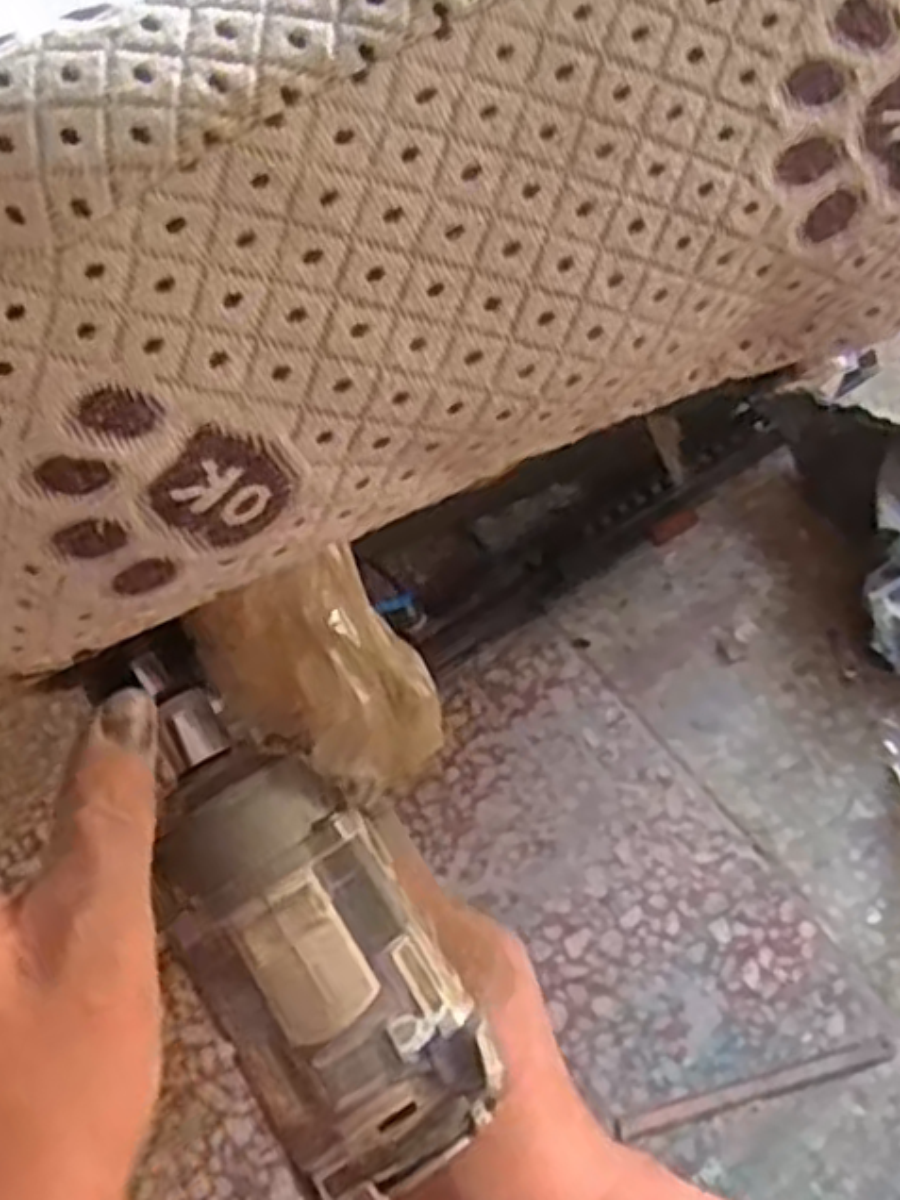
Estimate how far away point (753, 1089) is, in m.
0.602
